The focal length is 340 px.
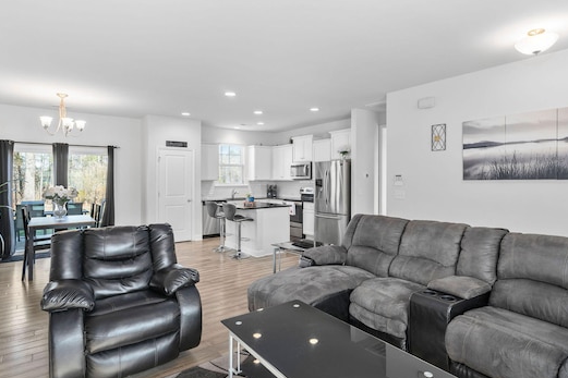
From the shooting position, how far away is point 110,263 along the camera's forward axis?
289 centimetres

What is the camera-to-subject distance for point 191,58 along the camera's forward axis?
3730 millimetres

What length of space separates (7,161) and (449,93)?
722 centimetres

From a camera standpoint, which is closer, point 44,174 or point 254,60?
point 254,60

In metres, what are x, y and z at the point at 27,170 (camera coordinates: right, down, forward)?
(-4.66, -0.34, 6.50)

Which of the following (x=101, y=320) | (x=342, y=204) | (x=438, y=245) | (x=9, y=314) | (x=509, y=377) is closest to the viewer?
(x=509, y=377)

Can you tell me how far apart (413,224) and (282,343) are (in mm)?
1928

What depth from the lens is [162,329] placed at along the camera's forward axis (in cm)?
244

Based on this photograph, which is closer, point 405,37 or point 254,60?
point 405,37

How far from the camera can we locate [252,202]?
6733mm

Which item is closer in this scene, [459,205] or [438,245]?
[438,245]

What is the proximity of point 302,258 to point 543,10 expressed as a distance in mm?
3045

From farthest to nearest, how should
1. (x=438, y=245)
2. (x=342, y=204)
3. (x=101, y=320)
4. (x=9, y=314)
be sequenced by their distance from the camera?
(x=342, y=204) → (x=9, y=314) → (x=438, y=245) → (x=101, y=320)

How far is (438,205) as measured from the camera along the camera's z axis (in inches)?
175

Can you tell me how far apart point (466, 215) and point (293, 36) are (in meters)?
3.00

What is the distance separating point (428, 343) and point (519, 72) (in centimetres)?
321

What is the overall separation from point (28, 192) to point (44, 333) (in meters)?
4.35

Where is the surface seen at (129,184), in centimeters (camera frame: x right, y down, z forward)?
(-323, -9, 734)

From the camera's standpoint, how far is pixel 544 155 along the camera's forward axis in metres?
3.44

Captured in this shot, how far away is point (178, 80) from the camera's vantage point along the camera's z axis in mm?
4524

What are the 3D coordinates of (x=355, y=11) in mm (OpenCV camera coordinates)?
(576, -1405, 2656)

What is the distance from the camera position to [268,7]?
262 cm

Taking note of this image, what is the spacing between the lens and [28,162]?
6.52m
